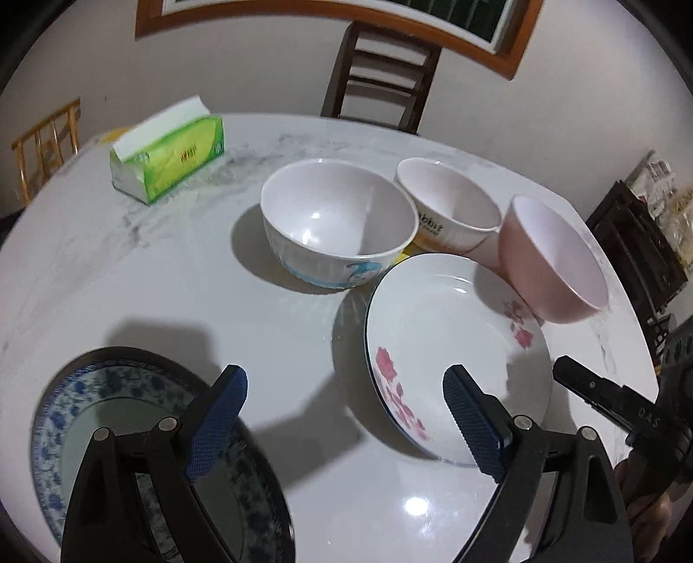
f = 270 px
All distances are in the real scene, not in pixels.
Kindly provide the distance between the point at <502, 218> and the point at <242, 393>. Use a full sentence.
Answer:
The Euclidean distance from the point at <502, 218> to the point at <242, 393> measures 25.6 cm.
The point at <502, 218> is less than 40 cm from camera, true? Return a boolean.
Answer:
True
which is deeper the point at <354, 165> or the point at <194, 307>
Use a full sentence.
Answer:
Between the point at <354, 165> and the point at <194, 307>, the greater distance from the camera belongs to the point at <354, 165>.
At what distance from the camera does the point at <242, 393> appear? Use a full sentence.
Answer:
From where the picture was taken, the point at <242, 393> is about 9.6 cm away.
